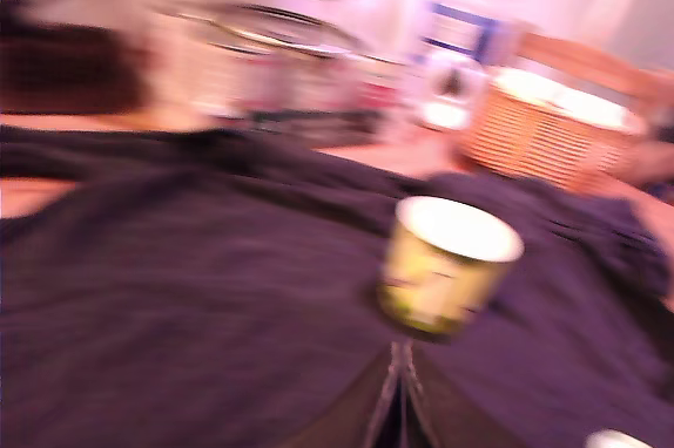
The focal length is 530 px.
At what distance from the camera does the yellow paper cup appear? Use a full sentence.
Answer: Along the camera's viewing axis, the yellow paper cup is 14.5 inches out.
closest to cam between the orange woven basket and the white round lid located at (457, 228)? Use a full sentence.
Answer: Between the white round lid located at (457, 228) and the orange woven basket, the nearer to the camera turns out to be the white round lid.
